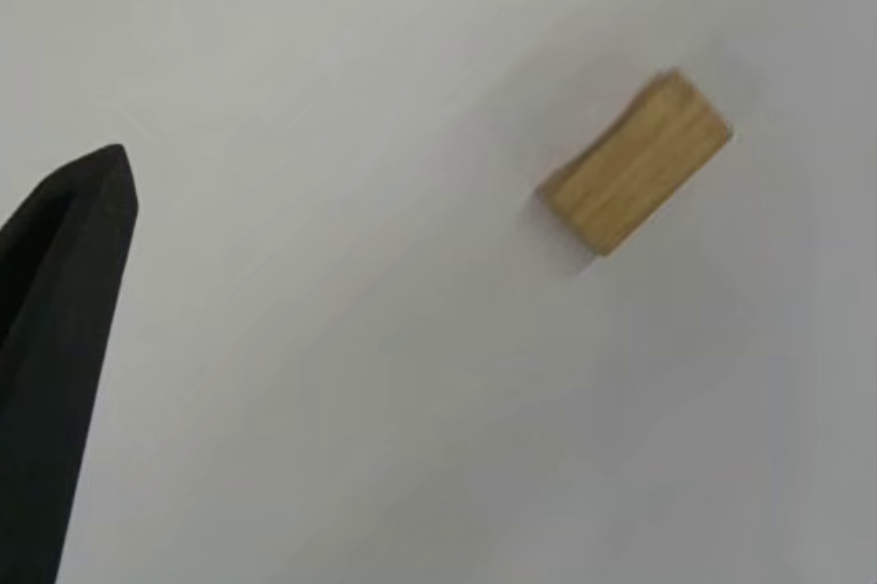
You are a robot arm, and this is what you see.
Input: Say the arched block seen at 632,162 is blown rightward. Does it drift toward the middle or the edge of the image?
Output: The edge
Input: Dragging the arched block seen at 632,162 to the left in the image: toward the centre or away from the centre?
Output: Toward the centre
